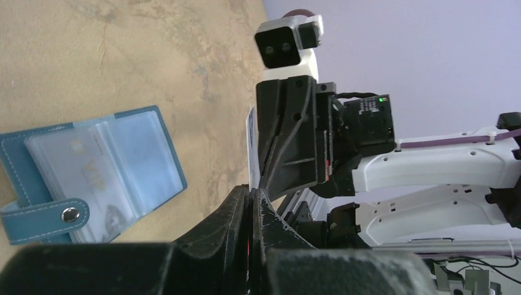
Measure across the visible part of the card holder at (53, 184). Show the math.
Physical size ≈ 15.2 cm
Edge pixels: (17, 195), (179, 164)
Size in the image = sqrt((179 - 17)^2 + (195 - 164)^2) = 165 px
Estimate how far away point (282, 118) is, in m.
0.234
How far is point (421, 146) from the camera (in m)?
0.339
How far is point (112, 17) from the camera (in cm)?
27.2
